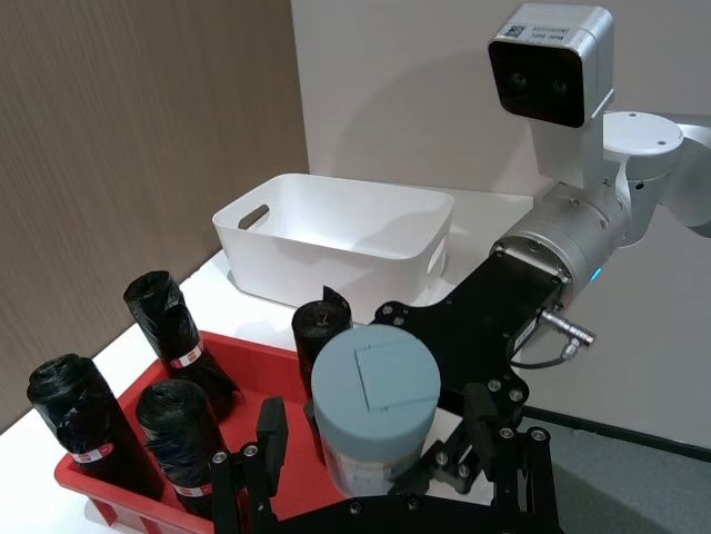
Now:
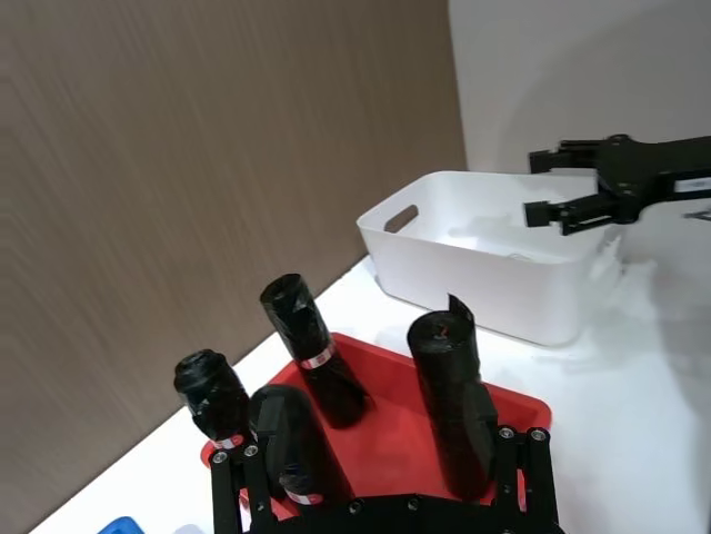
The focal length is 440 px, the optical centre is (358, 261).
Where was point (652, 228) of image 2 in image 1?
[462, 230]
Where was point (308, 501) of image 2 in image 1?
[201, 492]
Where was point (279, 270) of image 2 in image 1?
[126, 269]
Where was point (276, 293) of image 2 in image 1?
[143, 291]
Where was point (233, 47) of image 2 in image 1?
[71, 18]
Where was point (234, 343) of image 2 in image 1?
[72, 346]
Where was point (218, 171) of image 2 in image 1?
[52, 157]
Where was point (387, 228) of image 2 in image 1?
[240, 226]
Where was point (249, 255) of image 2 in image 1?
[89, 252]
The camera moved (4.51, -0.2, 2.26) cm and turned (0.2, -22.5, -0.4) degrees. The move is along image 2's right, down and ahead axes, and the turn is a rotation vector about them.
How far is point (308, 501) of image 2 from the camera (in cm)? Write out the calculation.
In image 1: (201, 492)
Lens distortion: small
Corrected for the turn = (201, 492) rotated by (-0.2, 22.5, 0.4) degrees = (378, 480)
Shift in x = 378 - 308 = 70 px
Pixels from centre = 378 - 358 = 20 px
Depth = (focal length · move right - pixels from centre · move ahead) / shift = (440 · 4.51 - 20 · 2.26) / 70 = (1984.4 - 45.2) / 70 = 1939.2 / 70 = 27.7 cm
